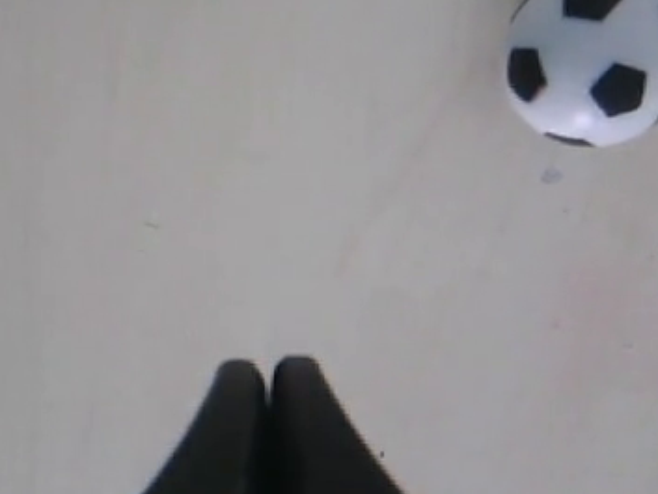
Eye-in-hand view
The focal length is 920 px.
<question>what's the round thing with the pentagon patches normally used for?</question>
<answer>Playing soccer</answer>
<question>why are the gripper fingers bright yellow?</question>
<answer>They aren't yellow, the fingers are dark, close to black.</answer>
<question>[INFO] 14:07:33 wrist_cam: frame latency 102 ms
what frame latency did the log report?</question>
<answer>102 ms</answer>
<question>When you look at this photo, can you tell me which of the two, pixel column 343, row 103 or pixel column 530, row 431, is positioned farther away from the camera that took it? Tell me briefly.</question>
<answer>Pixel column 530, row 431 is the more distant one.</answer>
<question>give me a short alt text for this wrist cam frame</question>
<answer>A dark two-fingered gripper over a pale, lightly marked surface with a ball partly in view.</answer>
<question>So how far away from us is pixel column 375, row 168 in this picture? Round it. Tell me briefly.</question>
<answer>I'd say 21 cm.</answer>
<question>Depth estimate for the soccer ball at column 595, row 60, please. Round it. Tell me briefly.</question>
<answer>That's 17 cm.</answer>
